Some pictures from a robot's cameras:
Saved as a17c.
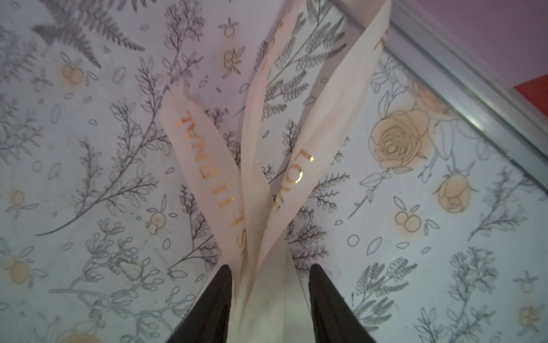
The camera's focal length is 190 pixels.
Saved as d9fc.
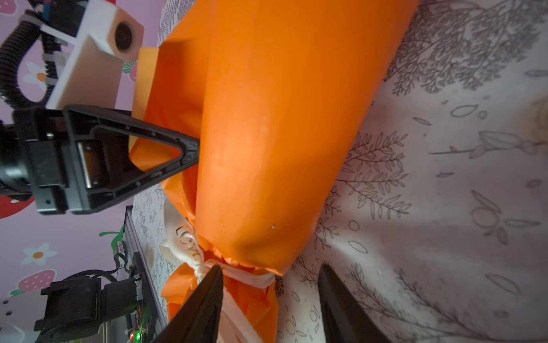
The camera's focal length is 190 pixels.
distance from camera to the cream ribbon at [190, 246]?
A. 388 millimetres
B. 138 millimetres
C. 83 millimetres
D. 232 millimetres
B
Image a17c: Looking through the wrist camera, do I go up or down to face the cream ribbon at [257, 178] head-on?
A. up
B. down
A
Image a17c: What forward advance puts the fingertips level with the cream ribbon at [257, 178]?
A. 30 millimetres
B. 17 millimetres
A
